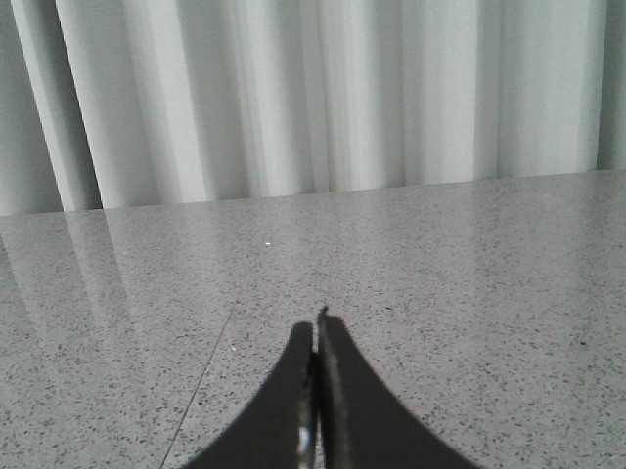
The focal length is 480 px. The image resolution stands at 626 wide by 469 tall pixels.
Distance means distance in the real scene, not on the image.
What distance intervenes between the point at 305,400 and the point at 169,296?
1.182 feet

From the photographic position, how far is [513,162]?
2.305ft

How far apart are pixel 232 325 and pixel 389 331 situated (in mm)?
116

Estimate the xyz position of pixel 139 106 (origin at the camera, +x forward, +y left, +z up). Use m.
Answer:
(0.720, 0.253, 0.173)

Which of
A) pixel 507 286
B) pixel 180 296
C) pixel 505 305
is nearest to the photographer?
pixel 505 305

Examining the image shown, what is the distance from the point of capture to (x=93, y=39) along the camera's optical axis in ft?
2.206

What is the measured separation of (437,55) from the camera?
0.644 metres

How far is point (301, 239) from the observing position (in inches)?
20.55

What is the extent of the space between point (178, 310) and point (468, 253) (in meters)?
0.261

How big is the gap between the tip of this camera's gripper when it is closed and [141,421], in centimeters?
19.6

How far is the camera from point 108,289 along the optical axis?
0.444 metres

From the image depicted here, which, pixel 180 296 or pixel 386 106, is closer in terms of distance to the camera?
pixel 180 296

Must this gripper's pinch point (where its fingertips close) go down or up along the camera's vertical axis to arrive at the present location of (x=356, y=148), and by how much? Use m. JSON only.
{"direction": "up", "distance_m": 0.139}

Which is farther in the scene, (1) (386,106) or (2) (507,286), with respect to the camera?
(1) (386,106)

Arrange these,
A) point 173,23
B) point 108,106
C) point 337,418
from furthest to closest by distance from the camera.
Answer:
point 108,106 > point 173,23 > point 337,418

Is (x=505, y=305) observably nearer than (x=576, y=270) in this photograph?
Yes

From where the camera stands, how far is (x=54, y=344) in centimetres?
35.9

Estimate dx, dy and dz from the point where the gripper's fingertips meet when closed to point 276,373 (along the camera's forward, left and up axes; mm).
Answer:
(-29, 9, 5)

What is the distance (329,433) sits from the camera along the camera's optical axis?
86 mm

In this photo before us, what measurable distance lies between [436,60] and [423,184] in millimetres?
173

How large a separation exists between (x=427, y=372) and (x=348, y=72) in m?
0.466

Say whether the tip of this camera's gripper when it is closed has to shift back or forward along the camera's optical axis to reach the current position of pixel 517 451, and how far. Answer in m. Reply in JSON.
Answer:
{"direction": "forward", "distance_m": 0.108}

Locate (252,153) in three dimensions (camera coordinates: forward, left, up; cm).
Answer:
(73.0, 8.7, 10.5)

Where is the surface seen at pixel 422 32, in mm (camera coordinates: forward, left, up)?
(641, -148, 252)

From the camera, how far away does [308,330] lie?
4.17 inches

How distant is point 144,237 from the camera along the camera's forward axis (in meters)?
0.581

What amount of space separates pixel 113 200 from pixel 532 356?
2.086 ft
